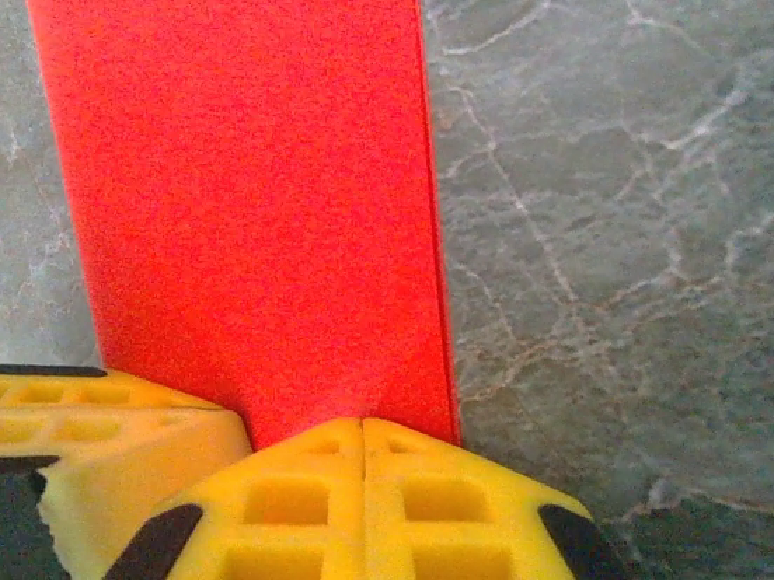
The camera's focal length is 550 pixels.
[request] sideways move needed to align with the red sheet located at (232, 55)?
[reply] The off-center distance of the red sheet located at (232, 55) from the gripper centerline is 2.5 centimetres left.
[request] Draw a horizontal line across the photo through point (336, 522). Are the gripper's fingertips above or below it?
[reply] The gripper's fingertips appear above point (336, 522) in the photo.
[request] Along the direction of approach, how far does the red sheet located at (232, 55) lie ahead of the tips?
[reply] The approach-axis offset between the TCP and the red sheet located at (232, 55) is 3.4 centimetres.
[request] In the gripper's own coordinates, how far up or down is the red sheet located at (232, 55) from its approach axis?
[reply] The TCP, moving up or down in the gripper's frame to center on the red sheet located at (232, 55), needs to go 5.9 centimetres up.
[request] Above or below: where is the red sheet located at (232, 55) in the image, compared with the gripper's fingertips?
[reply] In the image, the red sheet located at (232, 55) is above the gripper's fingertips.
